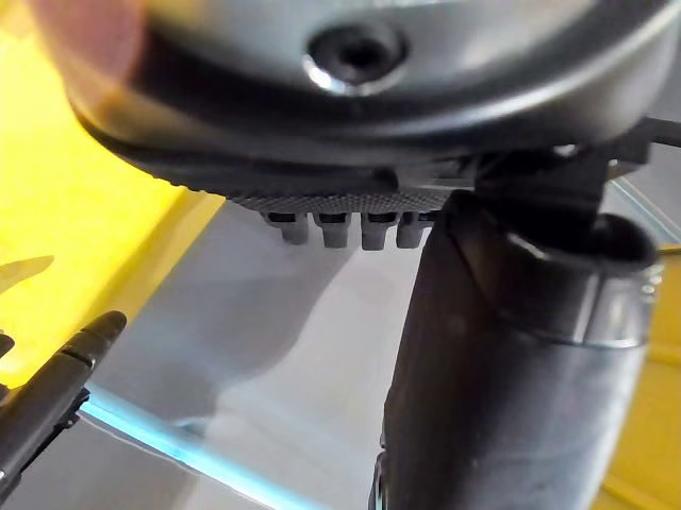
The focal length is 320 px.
Question: the depth at the point at x=545, y=194?
[A] 3 centimetres
[B] 5 centimetres
Answer: B

Question: How far does the point at x=20, y=459 lie from the point of view of this shot?
[A] 10 centimetres
[B] 15 centimetres
[C] 6 centimetres
[D] 4 centimetres
Answer: A

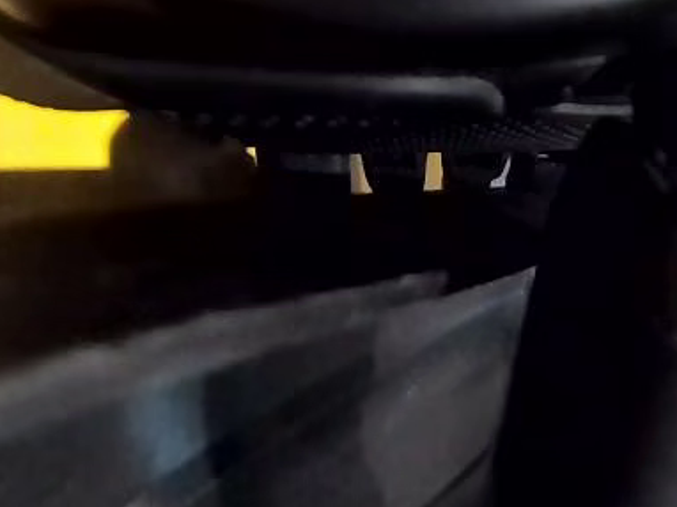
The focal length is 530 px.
Question: the depth at the point at x=341, y=406?
[A] 15 centimetres
[B] 9 centimetres
Answer: B

Question: How far does the point at x=64, y=61 lie from the point of view of this shot?
[A] 4 centimetres
[B] 7 centimetres
Answer: B

